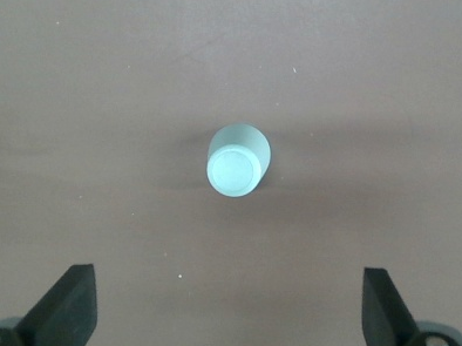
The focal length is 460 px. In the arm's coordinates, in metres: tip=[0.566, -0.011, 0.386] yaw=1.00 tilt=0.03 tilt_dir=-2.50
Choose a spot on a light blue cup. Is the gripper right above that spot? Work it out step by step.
Light blue cup: at (239, 155)
Going straight down, the gripper lands at: (262, 128)
Gap right in the picture ~ -0.022 m
Gap up in the picture ~ -0.015 m
Picture right, in the arm's axes = (cos(yaw), sin(yaw)) = (cos(1.00), sin(1.00)) = (0.540, 0.841)
Picture up, in the arm's axes = (-sin(yaw), cos(yaw)) = (-0.841, 0.540)
Move = gap right * picture right + gap up * picture up = -0.022 * (0.540, 0.841) + (-0.015) * (-0.841, 0.540) = (0.001, -0.027) m
Goal = tip + move = (0.566, -0.011) + (0.001, -0.027) = (0.567, -0.038) m
Length of the move = sqrt(0.001**2 + (-0.027)**2) = 0.027 m
Lined up (within 0.02 m)? 0.027 >= 0.02, so no
